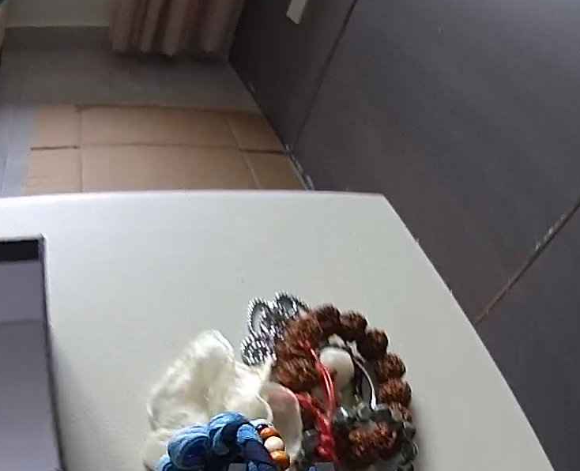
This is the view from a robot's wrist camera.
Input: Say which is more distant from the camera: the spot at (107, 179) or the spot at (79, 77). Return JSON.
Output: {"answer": "spot at (79, 77)"}
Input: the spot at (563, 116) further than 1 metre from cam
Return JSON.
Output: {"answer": false}
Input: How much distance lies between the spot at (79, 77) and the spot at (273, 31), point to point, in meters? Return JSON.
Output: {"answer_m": 0.606}
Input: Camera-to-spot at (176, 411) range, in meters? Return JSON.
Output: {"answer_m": 0.214}
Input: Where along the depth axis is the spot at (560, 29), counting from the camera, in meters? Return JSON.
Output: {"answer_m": 0.595}
